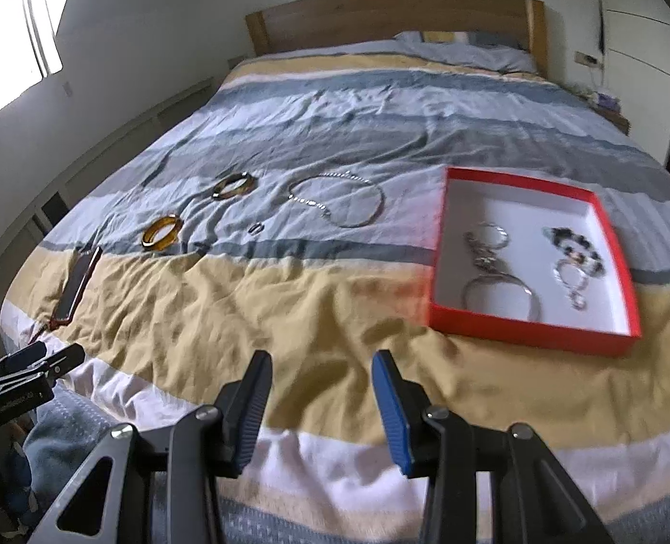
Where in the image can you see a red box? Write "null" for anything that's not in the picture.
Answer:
x=530, y=326
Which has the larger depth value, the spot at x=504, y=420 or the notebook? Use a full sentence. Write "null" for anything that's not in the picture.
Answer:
null
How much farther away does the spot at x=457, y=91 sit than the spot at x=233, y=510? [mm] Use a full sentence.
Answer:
Seen from the camera, the spot at x=457, y=91 lies further off than the spot at x=233, y=510 by about 569 mm.
